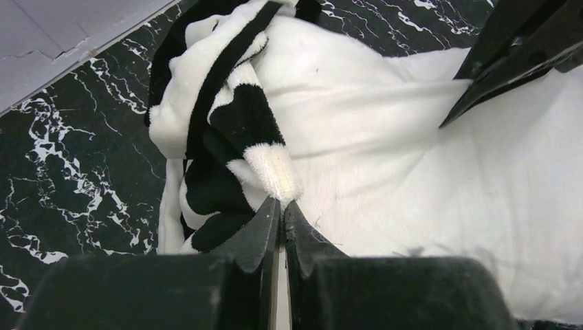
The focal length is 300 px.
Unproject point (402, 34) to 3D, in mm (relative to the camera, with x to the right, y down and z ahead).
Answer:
(194, -222, 492)

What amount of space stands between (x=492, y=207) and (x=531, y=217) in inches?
1.04

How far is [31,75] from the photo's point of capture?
445 millimetres

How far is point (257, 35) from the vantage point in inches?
8.68

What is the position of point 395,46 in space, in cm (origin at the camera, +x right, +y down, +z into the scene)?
(18.0, -19.9, 48.4)

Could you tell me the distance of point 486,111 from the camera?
0.748 feet

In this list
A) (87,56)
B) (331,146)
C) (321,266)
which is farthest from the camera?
(87,56)

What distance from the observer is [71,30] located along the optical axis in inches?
17.69

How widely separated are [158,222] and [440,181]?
1.096ft

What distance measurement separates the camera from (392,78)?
231 mm

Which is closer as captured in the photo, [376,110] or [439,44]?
[376,110]

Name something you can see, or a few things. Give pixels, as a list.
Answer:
- pillowcase (227, 110)

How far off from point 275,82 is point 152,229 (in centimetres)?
27.3

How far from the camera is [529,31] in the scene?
16.1cm

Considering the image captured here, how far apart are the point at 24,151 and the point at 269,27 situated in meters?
0.41

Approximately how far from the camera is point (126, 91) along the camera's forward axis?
1.474ft

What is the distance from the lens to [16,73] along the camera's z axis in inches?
17.02

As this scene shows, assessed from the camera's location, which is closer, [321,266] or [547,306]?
[321,266]
